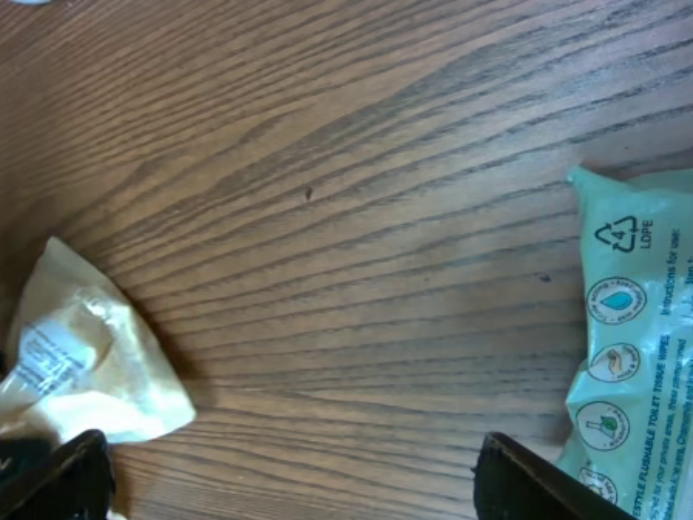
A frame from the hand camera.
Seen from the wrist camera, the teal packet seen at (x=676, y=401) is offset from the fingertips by 0.10 m to the right.
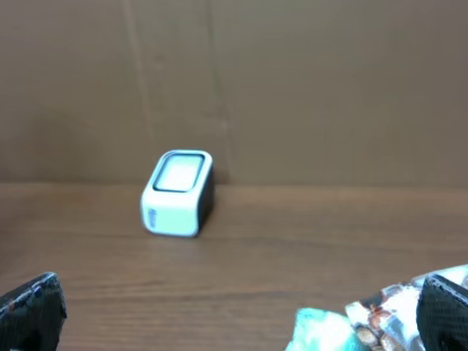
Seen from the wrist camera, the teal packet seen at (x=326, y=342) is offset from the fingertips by 0.08 m to the right.
